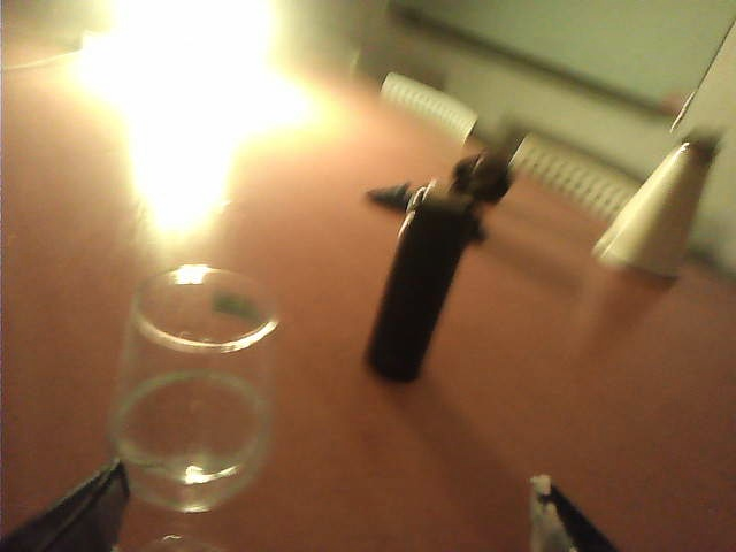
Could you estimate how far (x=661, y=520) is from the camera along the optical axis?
0.467 meters

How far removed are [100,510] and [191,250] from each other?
63.3 cm

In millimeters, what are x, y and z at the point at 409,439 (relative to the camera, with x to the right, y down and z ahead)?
(30, 150, 481)

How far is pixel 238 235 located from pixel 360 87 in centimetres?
125.2

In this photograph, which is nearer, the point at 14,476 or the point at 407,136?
the point at 14,476

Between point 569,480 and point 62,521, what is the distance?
488 millimetres

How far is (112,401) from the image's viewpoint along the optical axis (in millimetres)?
443

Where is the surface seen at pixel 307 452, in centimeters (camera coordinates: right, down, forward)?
(-5.9, 14.9, 44.3)

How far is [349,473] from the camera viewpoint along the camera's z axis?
0.435 meters

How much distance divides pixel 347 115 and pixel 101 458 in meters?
1.227

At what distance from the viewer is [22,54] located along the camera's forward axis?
4.136 ft

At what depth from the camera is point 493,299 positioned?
0.748 meters

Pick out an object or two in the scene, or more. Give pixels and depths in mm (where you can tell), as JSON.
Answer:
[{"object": "black thermos cup", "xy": [419, 281], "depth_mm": 489}, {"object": "stemmed glass", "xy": [196, 386]}]

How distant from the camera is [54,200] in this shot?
0.708 meters

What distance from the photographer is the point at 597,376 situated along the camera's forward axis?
0.641m

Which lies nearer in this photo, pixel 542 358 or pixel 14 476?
pixel 14 476

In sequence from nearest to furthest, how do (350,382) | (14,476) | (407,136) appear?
(14,476), (350,382), (407,136)

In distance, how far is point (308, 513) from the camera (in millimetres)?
395
